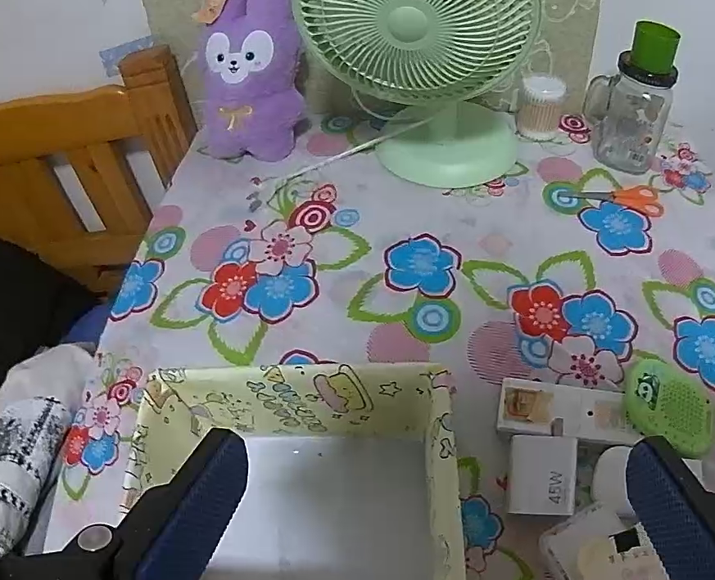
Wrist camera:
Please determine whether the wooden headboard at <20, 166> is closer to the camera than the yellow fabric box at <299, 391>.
Nope
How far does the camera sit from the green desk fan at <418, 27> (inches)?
The camera's distance to the green desk fan at <418, 27> comes out to 14.7 inches.
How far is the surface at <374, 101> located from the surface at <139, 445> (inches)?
The actual distance between the surface at <374, 101> and the surface at <139, 445> is close to 21.0 inches.
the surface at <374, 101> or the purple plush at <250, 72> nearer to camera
Of the surface at <374, 101> and the purple plush at <250, 72>, the camera is closer to the purple plush at <250, 72>.
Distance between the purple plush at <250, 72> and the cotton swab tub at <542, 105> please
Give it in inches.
Between the purple plush at <250, 72> and the cotton swab tub at <542, 105>, the distance is 14.1 inches.
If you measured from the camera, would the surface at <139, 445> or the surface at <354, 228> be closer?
Comparing the surface at <139, 445> and the surface at <354, 228>, the smaller distance from the camera belongs to the surface at <139, 445>.
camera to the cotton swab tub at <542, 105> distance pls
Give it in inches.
From the lens, the cotton swab tub at <542, 105> is about 22.1 inches away.
